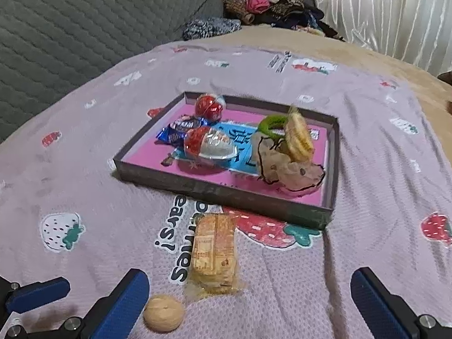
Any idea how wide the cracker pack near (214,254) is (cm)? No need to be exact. About 4 centimeters across.
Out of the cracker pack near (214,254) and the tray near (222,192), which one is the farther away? The tray, I'd say.
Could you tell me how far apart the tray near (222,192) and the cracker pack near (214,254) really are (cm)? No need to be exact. Straight line: 9 centimeters.
